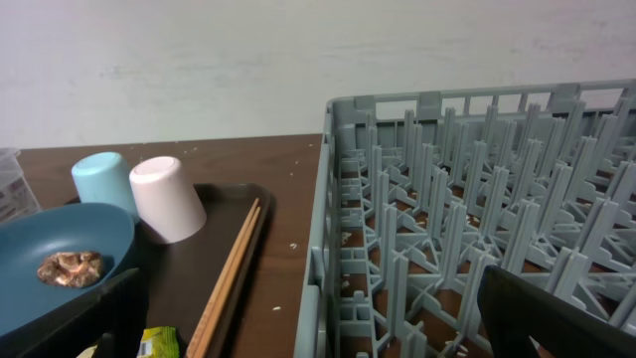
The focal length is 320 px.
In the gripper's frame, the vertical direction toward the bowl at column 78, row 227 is down.
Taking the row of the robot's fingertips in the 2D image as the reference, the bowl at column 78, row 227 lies above it.
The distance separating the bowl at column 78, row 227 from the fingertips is 38.8 centimetres.
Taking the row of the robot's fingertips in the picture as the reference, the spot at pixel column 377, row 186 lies above it.
